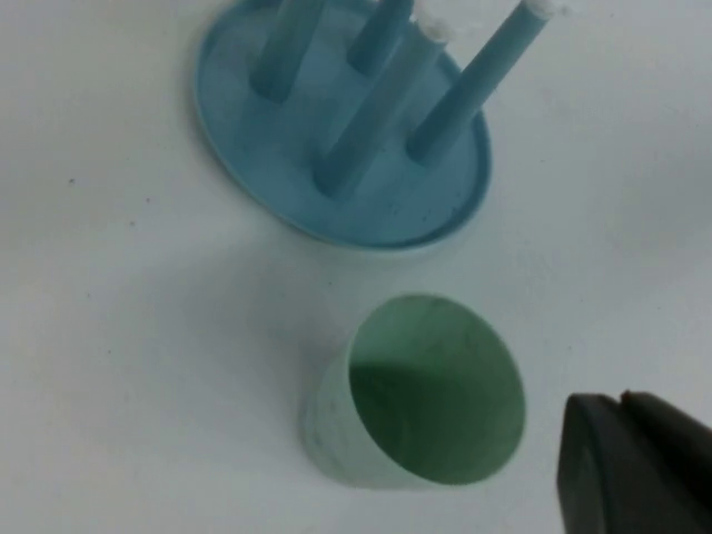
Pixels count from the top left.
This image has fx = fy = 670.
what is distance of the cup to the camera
The depth is 32.6 centimeters.
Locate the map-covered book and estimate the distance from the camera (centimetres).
The camera can't see the map-covered book from here.
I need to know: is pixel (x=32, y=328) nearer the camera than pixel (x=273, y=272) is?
yep
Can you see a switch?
nope
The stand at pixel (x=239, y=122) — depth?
Its depth is about 38.3 centimeters.
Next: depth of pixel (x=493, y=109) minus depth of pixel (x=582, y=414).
Just about 36.9 centimeters.
